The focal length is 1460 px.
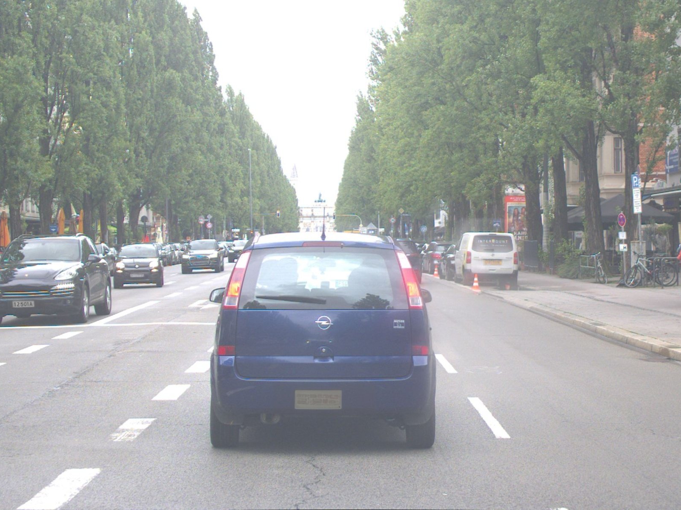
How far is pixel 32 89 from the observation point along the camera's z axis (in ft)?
219

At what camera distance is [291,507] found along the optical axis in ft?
28.0

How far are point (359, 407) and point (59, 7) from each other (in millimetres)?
70638

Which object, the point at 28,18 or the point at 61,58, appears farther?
the point at 61,58

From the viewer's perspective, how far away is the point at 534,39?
61206mm

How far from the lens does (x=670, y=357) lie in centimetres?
2041

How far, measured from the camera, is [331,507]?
8.57 meters

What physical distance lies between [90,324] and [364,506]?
18.5 meters

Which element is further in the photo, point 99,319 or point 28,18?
point 28,18

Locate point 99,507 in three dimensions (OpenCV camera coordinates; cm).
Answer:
(-140, 145, 847)

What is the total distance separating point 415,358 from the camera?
33.1 feet

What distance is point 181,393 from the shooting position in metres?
14.9

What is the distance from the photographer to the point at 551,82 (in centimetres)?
4775

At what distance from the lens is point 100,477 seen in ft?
31.6

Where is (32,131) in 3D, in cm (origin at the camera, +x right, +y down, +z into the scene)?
(-1454, -583, 6903)

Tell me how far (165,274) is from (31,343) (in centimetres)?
2653

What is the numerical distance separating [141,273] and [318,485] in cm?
3938

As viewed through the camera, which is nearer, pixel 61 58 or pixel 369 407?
pixel 369 407

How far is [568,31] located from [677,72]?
17949mm

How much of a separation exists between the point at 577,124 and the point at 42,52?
37175 mm

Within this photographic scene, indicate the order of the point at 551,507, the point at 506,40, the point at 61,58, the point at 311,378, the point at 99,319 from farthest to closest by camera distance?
the point at 61,58 > the point at 506,40 > the point at 99,319 > the point at 311,378 > the point at 551,507

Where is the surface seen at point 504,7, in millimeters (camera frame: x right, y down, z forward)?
(7039, -10563, 62470)

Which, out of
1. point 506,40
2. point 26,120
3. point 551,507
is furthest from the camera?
point 26,120
